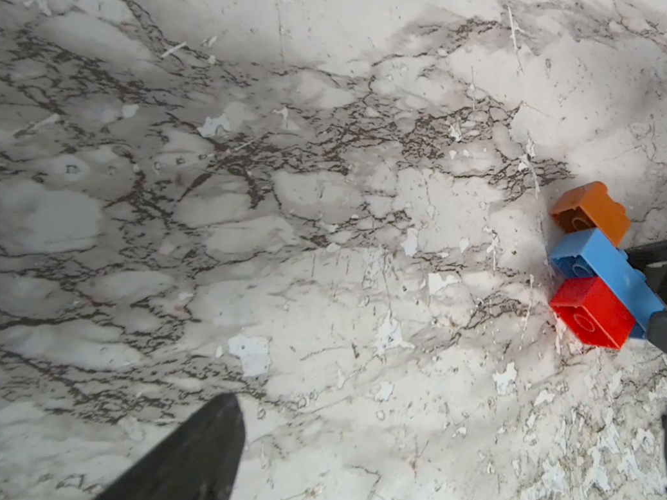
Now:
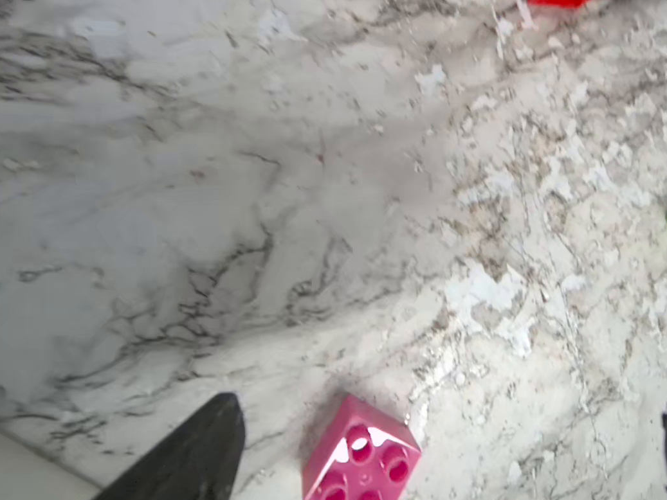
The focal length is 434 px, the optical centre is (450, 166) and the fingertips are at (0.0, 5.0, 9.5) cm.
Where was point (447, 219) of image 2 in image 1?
out of view
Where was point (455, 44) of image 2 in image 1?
[525, 342]
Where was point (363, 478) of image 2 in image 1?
out of view
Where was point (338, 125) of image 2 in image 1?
[430, 430]
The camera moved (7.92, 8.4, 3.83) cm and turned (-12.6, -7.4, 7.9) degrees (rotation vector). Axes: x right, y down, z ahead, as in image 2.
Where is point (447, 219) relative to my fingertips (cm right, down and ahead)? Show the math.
Match in image 1: out of view, so can't triangulate
Depth ≈ 19.8 cm
Right of the camera = (x − centre x) × depth ÷ focal length = (447 − 450) × 19.8 ÷ 434 = -0.1 cm
Down from the camera = (y − centre y) × depth ÷ focal length = (219 − 166) × 19.8 ÷ 434 = 2.4 cm
Offset = (right, down, depth) − fingertips = (-0.1, 2.4, 19.8) − (0.0, 5.0, 9.5) = (-0.1, -2.6, 10.3) cm
Would the fingertips close on that exact spot? no
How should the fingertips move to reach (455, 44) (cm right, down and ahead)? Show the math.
Match in image 1: (525, 342)
Lens distortion: small, but non-square pixels can throw off triangulation
Depth ≈ 20.8 cm
Right of the camera ≈ 0.3 cm
Down from the camera ≈ -5.5 cm
Offset = (right, down, depth) − fingertips = (0.3, -5.5, 20.8) − (0.0, 5.0, 9.5) = (0.3, -10.5, 11.3) cm
Would the fingertips close on that exact spot? no
